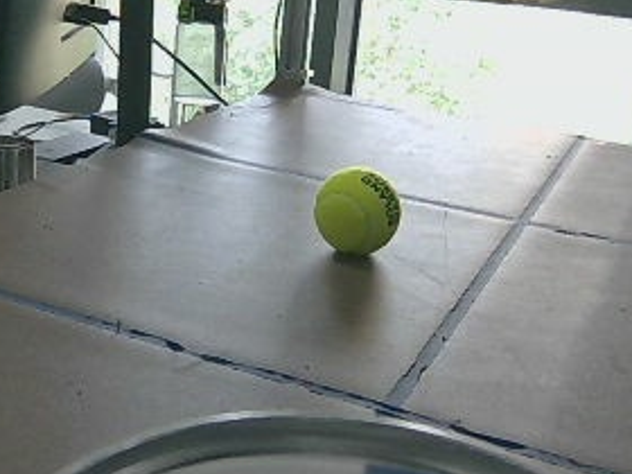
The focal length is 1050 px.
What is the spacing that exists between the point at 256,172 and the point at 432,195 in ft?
0.558

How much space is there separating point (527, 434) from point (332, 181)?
11.48 inches

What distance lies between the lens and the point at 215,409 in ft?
1.899

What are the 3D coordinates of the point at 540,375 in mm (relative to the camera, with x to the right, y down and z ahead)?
(136, 84, 668)

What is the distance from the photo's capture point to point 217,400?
1.927ft

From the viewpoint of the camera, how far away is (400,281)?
0.790 metres

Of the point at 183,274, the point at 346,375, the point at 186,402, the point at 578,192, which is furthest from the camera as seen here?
the point at 578,192

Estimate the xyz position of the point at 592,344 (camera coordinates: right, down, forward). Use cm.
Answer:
(18.1, 7.0, 72.3)

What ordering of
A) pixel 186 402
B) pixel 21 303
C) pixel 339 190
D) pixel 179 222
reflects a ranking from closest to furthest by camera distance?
pixel 186 402 < pixel 21 303 < pixel 339 190 < pixel 179 222

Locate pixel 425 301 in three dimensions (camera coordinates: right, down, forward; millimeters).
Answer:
(77, 45, 762)

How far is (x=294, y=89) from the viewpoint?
1.405 m

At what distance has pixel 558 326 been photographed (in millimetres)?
745

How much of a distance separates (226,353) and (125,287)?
0.379 feet

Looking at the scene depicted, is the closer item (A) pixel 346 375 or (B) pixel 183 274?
(A) pixel 346 375

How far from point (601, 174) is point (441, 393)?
59.4 centimetres

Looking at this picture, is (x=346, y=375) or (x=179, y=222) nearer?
(x=346, y=375)

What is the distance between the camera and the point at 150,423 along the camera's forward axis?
21.84 inches

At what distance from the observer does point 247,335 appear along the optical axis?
2.199 feet

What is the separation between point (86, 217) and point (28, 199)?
0.213ft

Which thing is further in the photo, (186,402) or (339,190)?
(339,190)

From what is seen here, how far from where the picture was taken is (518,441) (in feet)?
1.924

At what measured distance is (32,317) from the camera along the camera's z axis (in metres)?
0.657

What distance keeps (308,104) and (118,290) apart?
0.668 metres
